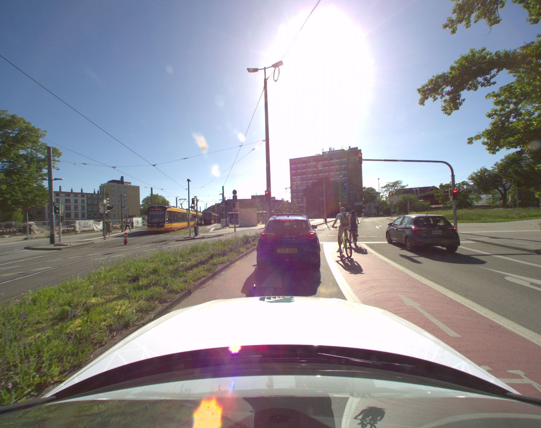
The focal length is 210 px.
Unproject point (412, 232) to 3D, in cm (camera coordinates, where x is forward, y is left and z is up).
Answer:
(831, -560, -73)

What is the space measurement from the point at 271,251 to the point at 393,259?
4320mm

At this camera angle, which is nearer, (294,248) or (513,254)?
(294,248)

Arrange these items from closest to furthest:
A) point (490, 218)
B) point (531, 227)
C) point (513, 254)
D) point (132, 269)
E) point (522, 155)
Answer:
point (132, 269) < point (513, 254) < point (522, 155) < point (531, 227) < point (490, 218)

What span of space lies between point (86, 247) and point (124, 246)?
93.5 inches

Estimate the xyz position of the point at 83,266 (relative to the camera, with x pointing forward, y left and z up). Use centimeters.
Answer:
(766, 667, -184)

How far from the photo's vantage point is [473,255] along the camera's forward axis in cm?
734

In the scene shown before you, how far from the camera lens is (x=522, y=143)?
11.7 metres

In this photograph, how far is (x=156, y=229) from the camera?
982 inches

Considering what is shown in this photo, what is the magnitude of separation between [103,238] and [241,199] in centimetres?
5132

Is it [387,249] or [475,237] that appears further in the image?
[475,237]

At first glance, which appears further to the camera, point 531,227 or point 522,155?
point 531,227

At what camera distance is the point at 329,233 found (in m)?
16.6

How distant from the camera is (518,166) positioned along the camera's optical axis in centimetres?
1291

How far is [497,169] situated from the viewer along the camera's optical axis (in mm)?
40659

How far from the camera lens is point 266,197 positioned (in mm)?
14863

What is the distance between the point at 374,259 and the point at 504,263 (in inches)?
140

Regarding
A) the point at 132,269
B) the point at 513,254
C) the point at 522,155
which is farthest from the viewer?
the point at 522,155

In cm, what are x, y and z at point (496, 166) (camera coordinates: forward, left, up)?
(4029, -4353, 893)

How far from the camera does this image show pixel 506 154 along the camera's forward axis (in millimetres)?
12549

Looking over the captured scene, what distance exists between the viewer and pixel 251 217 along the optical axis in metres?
33.4

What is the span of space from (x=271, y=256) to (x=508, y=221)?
91.9 ft

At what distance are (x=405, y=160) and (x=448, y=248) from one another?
9212mm
